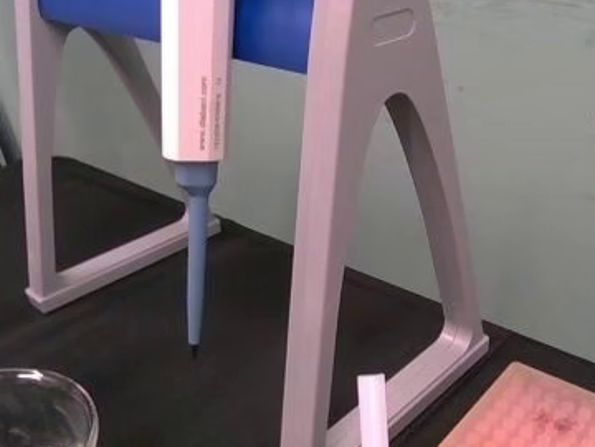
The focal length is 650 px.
closest between the spot at (463, 287) and the spot at (7, 355) = the spot at (463, 287)
greater camera distance (the spot at (447, 237), the spot at (45, 105)) = the spot at (45, 105)
closest to lens, the spot at (25, 103) or the spot at (417, 111) = the spot at (417, 111)
the spot at (447, 237)–the spot at (45, 105) distance = 28.8 centimeters
